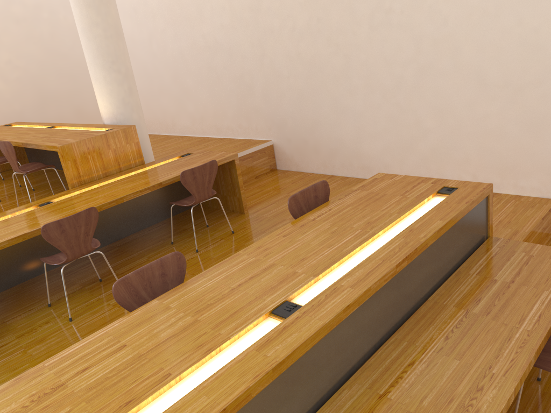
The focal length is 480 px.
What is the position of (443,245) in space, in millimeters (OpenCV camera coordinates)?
(841, 196, 2394)

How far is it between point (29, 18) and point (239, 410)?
7.47 meters

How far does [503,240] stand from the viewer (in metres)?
2.75

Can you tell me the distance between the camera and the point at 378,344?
2043 mm

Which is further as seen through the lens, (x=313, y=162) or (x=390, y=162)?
(x=313, y=162)

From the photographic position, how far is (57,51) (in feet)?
24.4

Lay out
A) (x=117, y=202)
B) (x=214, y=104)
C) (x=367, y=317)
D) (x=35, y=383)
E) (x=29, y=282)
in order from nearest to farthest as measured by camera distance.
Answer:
(x=35, y=383)
(x=367, y=317)
(x=117, y=202)
(x=29, y=282)
(x=214, y=104)

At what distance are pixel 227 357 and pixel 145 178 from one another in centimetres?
273

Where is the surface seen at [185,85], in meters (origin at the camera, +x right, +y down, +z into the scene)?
(-1.26, -1.69, 6.69)

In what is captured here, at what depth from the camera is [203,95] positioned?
6513 millimetres

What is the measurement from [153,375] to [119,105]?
3845 mm

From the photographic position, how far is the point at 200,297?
2.03 m

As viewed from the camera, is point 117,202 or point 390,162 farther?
point 390,162

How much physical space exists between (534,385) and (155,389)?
2018mm

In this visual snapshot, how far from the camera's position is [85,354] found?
1760 mm

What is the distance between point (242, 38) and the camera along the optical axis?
5645 millimetres

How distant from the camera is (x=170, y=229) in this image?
4562 mm

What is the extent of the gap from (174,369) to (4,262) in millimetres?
2864

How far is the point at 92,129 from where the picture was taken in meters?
4.87

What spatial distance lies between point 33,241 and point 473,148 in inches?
151

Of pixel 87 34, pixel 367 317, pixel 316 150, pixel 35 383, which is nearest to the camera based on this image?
pixel 35 383

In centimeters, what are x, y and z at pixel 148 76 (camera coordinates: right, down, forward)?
(-192, -198, 723)

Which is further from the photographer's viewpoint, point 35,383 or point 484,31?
point 484,31
